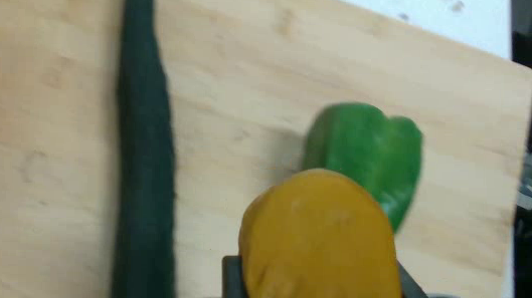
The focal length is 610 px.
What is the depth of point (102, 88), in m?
0.395
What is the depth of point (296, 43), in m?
0.426
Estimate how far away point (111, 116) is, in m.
0.390
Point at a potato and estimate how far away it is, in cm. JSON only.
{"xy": [324, 268], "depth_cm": 16.7}
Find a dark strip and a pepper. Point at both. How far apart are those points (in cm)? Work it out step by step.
Dark strip: pixel (143, 177), depth ≈ 34.8 cm
Pepper: pixel (372, 157), depth ≈ 34.1 cm
Difference across the image ≈ 13.0 cm
Depth difference = 34.8 - 34.1 = 0.7 cm
Distance = sqrt(difference across the image^2 + depth difference^2) = sqrt(13.0^2 + 0.7^2) = 13.0 cm
